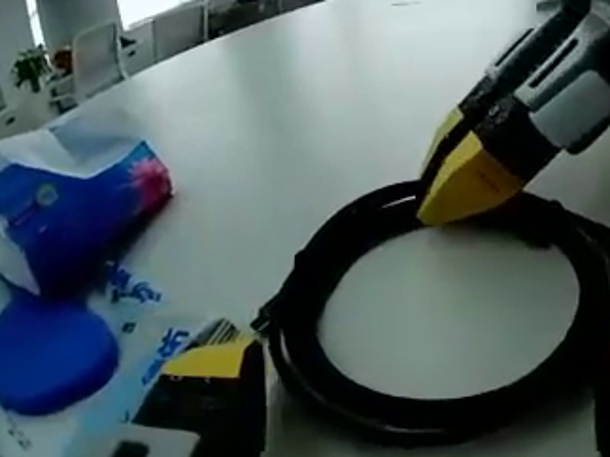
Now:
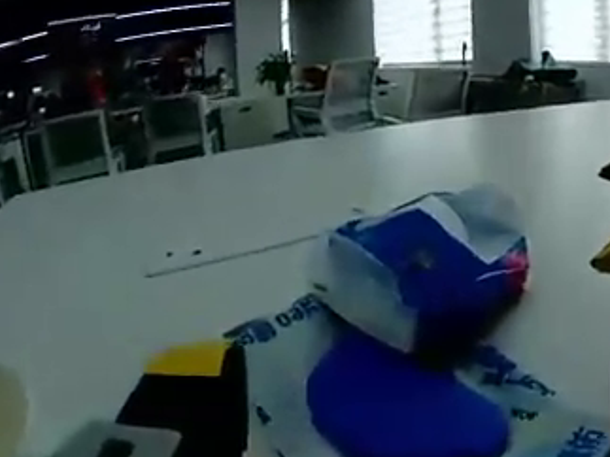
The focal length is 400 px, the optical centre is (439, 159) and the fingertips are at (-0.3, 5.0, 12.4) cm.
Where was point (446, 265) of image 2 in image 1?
[64, 195]
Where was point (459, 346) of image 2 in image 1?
[87, 273]
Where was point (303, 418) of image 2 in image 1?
out of view
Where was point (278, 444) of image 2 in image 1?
out of view
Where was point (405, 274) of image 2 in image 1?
[20, 218]
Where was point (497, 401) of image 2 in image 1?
[112, 319]
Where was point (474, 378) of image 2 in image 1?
[105, 301]
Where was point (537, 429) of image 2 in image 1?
[138, 341]
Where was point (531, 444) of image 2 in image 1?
[132, 357]
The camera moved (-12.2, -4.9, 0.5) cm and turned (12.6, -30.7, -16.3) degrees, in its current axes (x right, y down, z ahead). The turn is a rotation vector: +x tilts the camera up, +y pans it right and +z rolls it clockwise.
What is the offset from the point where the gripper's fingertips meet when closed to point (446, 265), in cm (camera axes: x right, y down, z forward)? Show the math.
Match in image 1: (64, 195)
Lens distortion: too large to triangulate
Depth ≈ 23.5 cm
Right of the camera = (x - centre x) · depth / focal length = (446 - 439) · 23.5 / 400 = 0.4 cm
Down from the camera = (y - centre y) · depth / focal length = (265 - 159) · 23.5 / 400 = 6.2 cm
Offset = (right, down, depth) - fingertips = (0.4, 6.2, 23.5) - (-0.3, 5.0, 12.4) = (0.7, 1.2, 11.1) cm
Between the fingers? no
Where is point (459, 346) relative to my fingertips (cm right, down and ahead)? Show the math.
Match in image 1: (87, 273)
Lens distortion: too large to triangulate
Depth ≈ 22.3 cm
Right of the camera ≈ 1.2 cm
Down from the camera ≈ 11.3 cm
Offset = (right, down, depth) - fingertips = (1.2, 11.3, 22.3) - (-0.3, 5.0, 12.4) = (1.5, 6.3, 9.9) cm
Between the fingers? no
